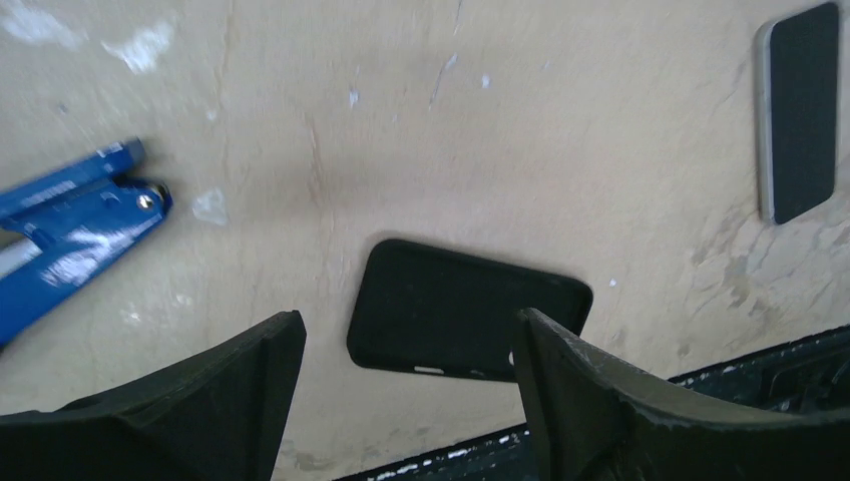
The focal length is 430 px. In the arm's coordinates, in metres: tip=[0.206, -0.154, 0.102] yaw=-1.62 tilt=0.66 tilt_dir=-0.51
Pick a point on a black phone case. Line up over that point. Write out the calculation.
Black phone case: pixel (441, 298)
Going straight down, the gripper lands at: (360, 251)
Offset right in the picture ≈ 0.047 m
Offset up in the picture ≈ -0.033 m
Picture right, in the arm's axes = (cos(yaw), sin(yaw)) = (cos(-1.62), sin(-1.62)) = (-0.049, -0.999)
Picture up, in the arm's axes = (-sin(yaw), cos(yaw)) = (0.999, -0.049)
Move = offset right × picture right + offset up × picture up = 0.047 × (-0.049, -0.999) + (-0.033) × (0.999, -0.049) = (-0.035, -0.045) m
Target = tip + move = (0.206, -0.154) + (-0.035, -0.045) = (0.171, -0.199) m
Distance to move = √((-0.035)² + (-0.045)²) = 0.057 m
Already lined up (within 0.02 m)? 0.057 ≥ 0.02, so no
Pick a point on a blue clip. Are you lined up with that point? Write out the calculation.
Blue clip: pixel (83, 212)
Going straight down, the gripper lands at: (360, 251)
Offset right in the picture ≈ -0.110 m
Offset up in the picture ≈ 0.032 m
Picture right, in the arm's axes = (cos(yaw), sin(yaw)) = (cos(-1.62), sin(-1.62)) = (-0.049, -0.999)
Picture up, in the arm's axes = (-sin(yaw), cos(yaw)) = (0.999, -0.049)
Move = offset right × picture right + offset up × picture up = -0.110 × (-0.049, -0.999) + 0.032 × (0.999, -0.049) = (0.037, 0.108) m
Target = tip + move = (0.206, -0.154) + (0.037, 0.108) = (0.243, -0.046) m
Distance to move = √(0.037² + 0.108²) = 0.114 m
Lined up (within 0.02 m)? 0.114 ≥ 0.02, so no
